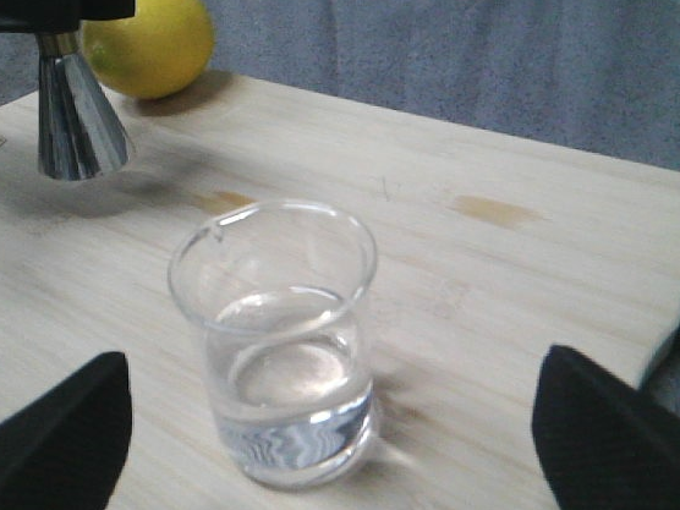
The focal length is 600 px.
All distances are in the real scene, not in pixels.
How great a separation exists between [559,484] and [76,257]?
7.88 inches

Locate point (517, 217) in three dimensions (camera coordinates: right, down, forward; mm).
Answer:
(74, -16, 248)

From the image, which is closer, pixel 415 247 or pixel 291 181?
pixel 415 247

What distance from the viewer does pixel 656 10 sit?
0.496 metres

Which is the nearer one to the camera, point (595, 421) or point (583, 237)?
point (595, 421)

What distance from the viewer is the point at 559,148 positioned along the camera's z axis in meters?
0.291

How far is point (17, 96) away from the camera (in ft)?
1.359

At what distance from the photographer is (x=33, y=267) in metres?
0.238

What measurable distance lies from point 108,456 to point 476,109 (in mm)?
320

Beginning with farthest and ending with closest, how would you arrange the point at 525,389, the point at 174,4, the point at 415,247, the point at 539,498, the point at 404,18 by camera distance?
the point at 404,18 → the point at 174,4 → the point at 415,247 → the point at 525,389 → the point at 539,498

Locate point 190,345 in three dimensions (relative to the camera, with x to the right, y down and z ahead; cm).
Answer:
(-4.9, 3.0, 20.0)

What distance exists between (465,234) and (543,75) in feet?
0.719

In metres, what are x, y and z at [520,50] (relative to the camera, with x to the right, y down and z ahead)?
(0.134, -0.152, 0.441)

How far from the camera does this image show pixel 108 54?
31.3 cm

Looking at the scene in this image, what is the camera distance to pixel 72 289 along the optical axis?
0.226 m

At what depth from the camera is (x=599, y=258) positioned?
225mm

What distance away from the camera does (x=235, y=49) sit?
470 millimetres

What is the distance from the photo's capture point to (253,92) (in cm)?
35.8

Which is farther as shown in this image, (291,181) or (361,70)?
(361,70)

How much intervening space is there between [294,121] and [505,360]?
190 millimetres

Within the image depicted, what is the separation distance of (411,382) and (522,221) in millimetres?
97

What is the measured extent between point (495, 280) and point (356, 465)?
0.089 m

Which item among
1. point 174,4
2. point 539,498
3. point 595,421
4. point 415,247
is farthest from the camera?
point 174,4
